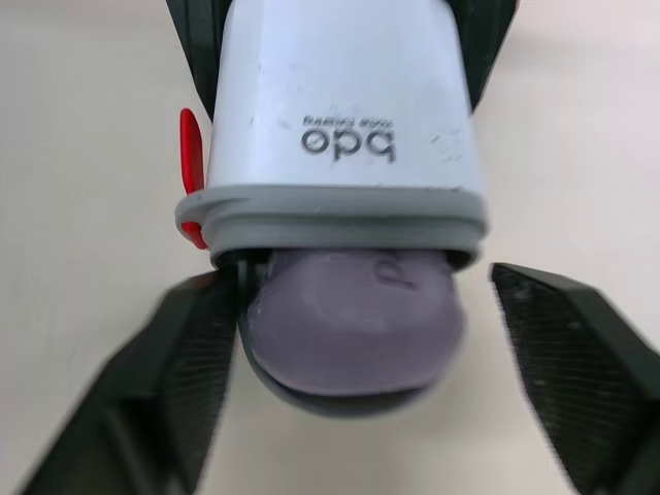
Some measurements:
Taking depth into account, the spot at pixel (297, 269) and the spot at pixel (369, 204) are 2 centimeters apart.
The camera sees the spot at pixel (407, 201) at a depth of 8 centimeters.
The camera is separated from the spot at pixel (369, 204) by 8 centimeters.
The distance from the spot at pixel (440, 307) to the spot at pixel (407, 201) is 2 centimeters.
The spot at pixel (440, 307) sits 8 centimeters from the camera.
The spot at pixel (327, 25) and the spot at pixel (183, 327) sit about 8 centimeters from each other.
The spot at pixel (327, 25) has a depth from the camera of 9 centimeters.
